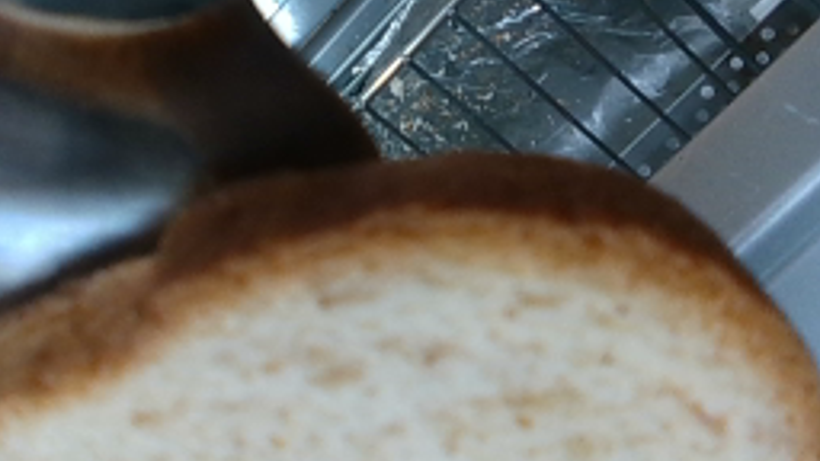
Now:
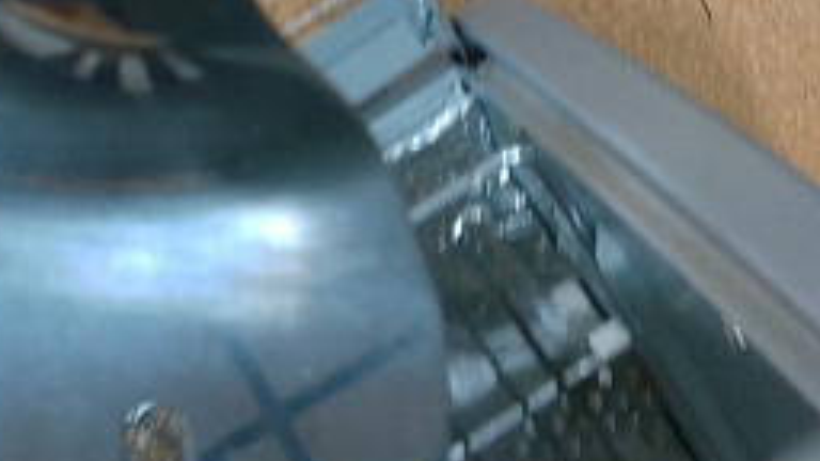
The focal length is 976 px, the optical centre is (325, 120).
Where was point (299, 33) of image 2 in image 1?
out of view
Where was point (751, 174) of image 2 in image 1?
out of view
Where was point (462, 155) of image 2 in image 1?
out of view
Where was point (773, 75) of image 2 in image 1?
out of view
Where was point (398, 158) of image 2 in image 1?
out of view
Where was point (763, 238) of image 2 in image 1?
out of view
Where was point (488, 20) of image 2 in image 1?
out of view
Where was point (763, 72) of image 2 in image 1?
out of view
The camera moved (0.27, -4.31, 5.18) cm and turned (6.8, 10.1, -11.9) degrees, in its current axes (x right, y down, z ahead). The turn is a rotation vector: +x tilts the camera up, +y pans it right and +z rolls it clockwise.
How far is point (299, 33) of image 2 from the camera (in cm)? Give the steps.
Same point in image 1: out of view, so can't triangulate
Depth by eye ≈ 33.4 cm
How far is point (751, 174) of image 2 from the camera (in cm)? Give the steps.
Same point in image 1: out of view, so can't triangulate
Depth by eye ≈ 18.0 cm
